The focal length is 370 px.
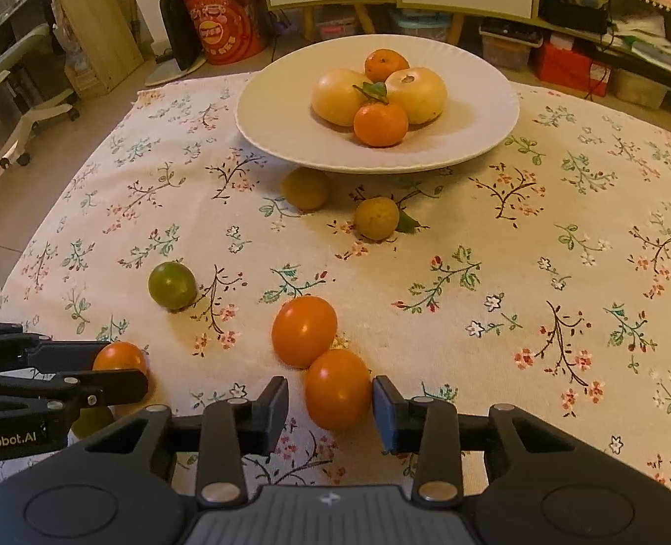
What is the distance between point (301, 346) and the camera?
0.168 metres

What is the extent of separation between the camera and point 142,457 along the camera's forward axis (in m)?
0.059

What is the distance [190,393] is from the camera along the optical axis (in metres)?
0.181

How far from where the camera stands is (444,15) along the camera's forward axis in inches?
33.56

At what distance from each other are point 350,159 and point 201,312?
5.04 inches

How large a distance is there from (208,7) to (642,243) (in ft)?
4.363

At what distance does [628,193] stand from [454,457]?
264mm

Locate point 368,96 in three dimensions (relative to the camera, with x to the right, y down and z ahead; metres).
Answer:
(0.023, -0.123, 0.236)

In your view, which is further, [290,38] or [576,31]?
[290,38]

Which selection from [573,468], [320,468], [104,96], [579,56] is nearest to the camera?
[573,468]

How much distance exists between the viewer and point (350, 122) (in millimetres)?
260

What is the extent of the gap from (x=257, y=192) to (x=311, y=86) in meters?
0.114

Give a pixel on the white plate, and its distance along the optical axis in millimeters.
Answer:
(282, 137), 239 millimeters

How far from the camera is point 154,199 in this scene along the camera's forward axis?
27.3cm

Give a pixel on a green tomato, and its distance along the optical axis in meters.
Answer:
(171, 285), 0.198 meters

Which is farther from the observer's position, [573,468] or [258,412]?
[258,412]

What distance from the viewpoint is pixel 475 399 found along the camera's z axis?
0.155 m

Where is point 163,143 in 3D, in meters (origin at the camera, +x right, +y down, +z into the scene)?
(-0.160, -0.124, 0.306)

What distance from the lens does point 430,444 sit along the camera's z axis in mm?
72
